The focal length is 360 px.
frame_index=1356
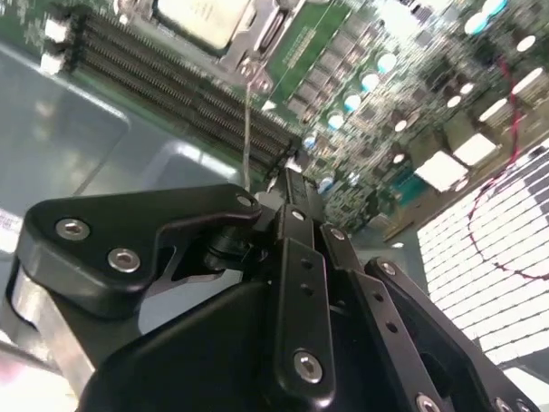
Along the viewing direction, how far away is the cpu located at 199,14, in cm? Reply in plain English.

The depth is 17.8 centimetres.

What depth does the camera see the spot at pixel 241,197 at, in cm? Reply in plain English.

11.1 centimetres from the camera.

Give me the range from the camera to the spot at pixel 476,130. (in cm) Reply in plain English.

18.1 centimetres, roughly.

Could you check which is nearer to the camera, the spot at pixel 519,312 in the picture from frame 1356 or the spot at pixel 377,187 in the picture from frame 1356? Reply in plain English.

The spot at pixel 519,312 in the picture from frame 1356, by the look of it.

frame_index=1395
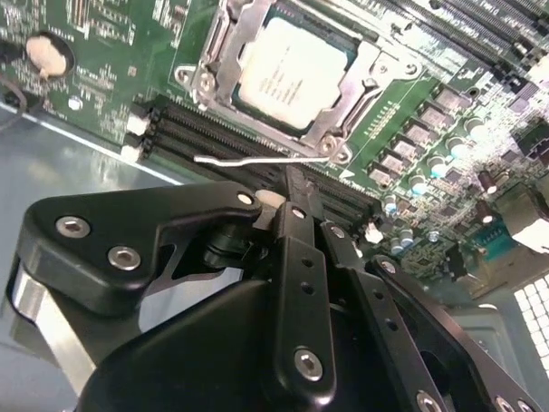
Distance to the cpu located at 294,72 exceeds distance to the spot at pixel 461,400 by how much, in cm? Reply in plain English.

The cpu located at 294,72 is 8.1 centimetres farther back.

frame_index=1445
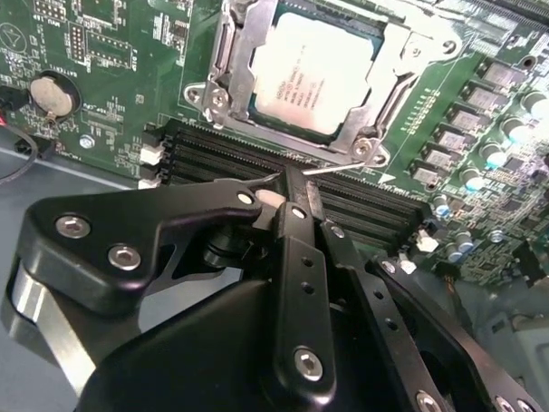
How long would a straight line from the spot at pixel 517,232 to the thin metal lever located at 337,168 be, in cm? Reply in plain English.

11.0 centimetres

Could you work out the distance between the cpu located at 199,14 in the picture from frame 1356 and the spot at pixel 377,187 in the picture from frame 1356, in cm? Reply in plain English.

I get 15.1 centimetres.

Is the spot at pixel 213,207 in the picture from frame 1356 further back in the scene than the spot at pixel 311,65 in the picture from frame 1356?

No

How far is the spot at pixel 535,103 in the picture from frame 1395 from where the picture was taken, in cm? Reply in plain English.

I'd say 16.9 centimetres.

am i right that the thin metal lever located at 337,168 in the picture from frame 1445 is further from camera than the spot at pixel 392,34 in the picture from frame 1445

Yes

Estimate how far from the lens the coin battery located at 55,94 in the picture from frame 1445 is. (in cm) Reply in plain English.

17.0 centimetres or so.

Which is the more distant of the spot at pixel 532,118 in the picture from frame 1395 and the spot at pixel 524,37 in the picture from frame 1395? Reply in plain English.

The spot at pixel 532,118 in the picture from frame 1395 is further away.

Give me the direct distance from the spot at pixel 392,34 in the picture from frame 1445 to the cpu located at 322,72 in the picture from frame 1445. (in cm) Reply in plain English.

Just about 3.0 centimetres.

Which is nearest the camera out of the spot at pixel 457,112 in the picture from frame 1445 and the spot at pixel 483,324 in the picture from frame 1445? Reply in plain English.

That's the spot at pixel 457,112 in the picture from frame 1445.

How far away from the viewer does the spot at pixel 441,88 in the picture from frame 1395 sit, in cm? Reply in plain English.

About 16.6 centimetres.

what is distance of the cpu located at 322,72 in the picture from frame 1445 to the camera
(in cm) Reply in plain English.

Maybe 14.7 centimetres.

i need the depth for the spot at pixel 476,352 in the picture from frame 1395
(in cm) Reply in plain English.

About 9.3 centimetres.

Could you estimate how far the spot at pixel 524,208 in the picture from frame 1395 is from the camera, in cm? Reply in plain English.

18.8 centimetres, roughly.

